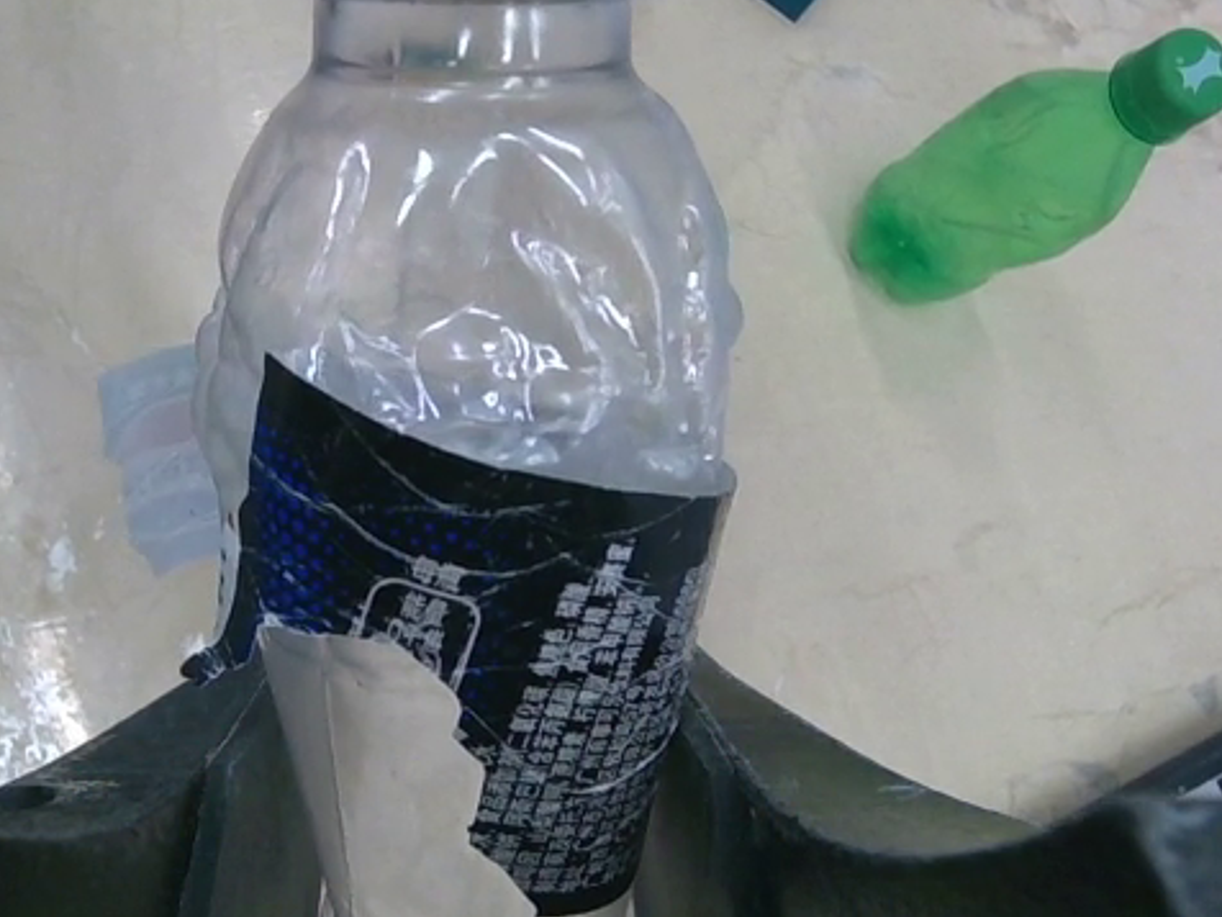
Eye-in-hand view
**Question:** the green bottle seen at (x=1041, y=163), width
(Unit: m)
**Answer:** 0.064m, roughly.

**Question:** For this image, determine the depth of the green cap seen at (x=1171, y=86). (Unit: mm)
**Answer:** It's about 308mm away.

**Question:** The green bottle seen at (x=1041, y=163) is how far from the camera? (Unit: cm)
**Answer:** About 35.1cm.

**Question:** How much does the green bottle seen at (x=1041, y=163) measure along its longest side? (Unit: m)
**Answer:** It measures roughly 0.156m.

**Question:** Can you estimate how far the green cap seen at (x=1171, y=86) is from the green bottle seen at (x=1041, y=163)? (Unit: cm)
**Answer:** I'd say 4.7cm.

